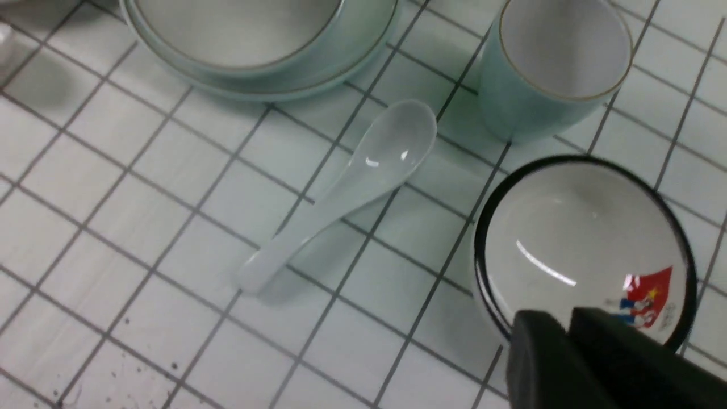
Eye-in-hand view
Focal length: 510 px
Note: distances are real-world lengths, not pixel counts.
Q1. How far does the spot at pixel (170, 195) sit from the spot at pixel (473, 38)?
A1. 22.6cm.

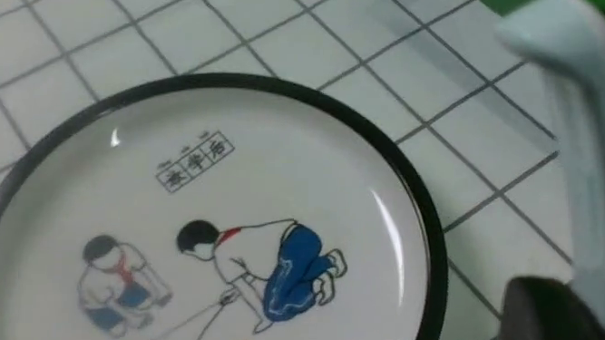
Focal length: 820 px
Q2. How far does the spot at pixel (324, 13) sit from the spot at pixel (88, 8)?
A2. 12.9cm.

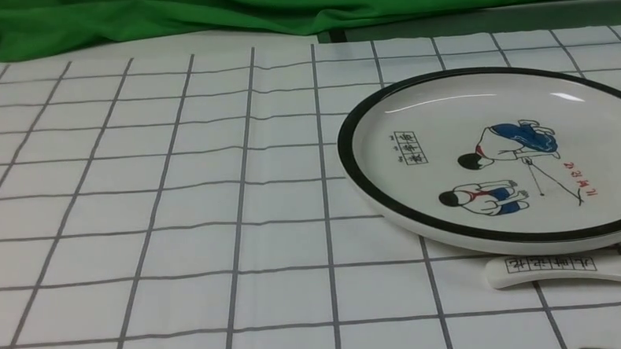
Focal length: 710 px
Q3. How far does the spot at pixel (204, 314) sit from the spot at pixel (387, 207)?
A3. 10.1cm.

